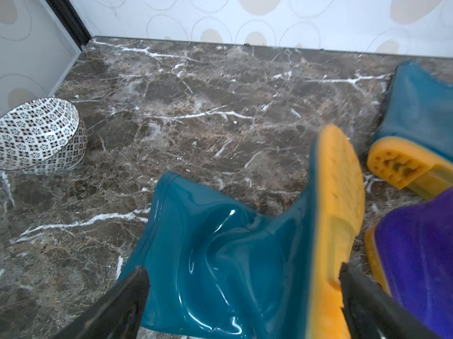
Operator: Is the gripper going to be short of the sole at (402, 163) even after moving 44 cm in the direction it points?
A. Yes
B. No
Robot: B. No
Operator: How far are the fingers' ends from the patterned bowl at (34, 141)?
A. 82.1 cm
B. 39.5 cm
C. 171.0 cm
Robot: B. 39.5 cm
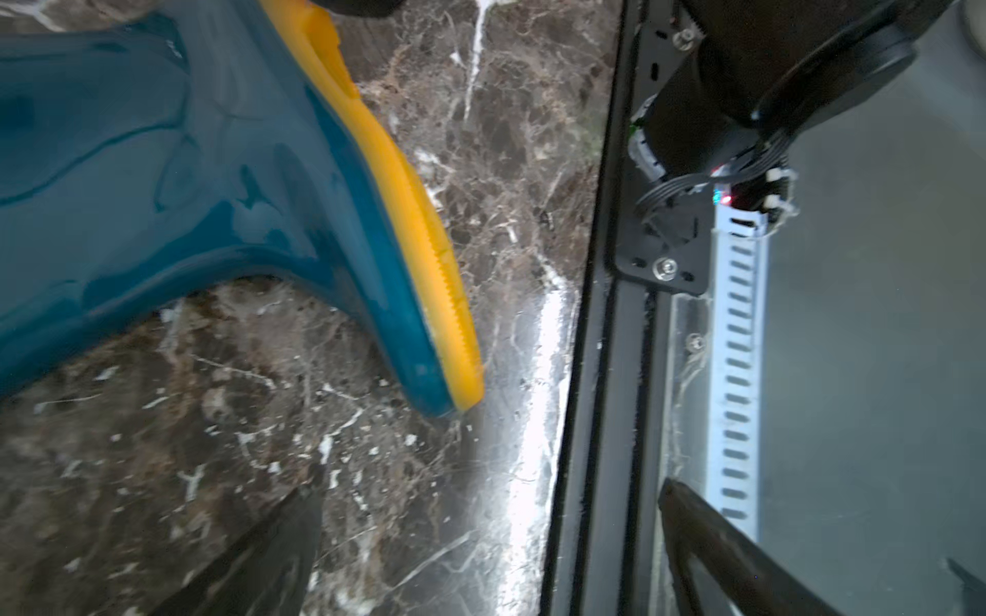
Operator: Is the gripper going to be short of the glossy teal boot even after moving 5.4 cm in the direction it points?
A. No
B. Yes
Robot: B. Yes
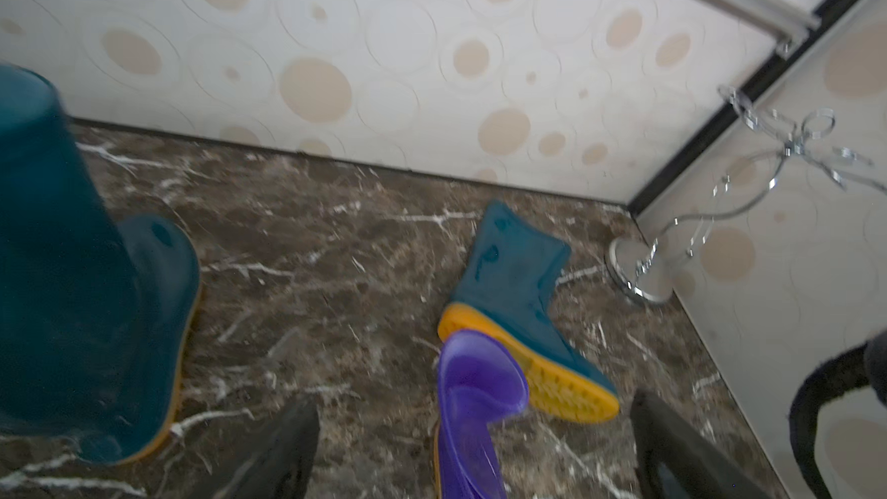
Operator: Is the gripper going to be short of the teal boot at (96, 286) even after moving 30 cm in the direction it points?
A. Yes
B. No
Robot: B. No
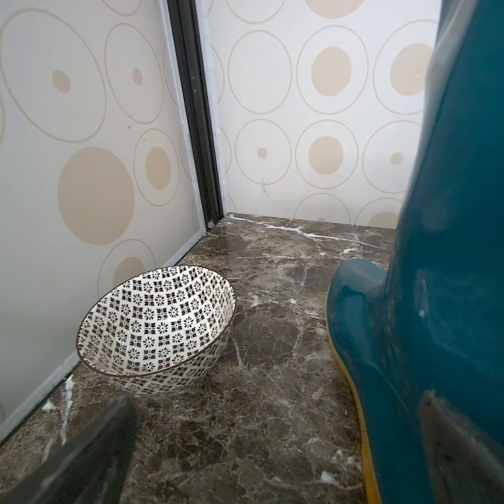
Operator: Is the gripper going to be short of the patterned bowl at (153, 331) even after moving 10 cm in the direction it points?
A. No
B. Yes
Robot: B. Yes
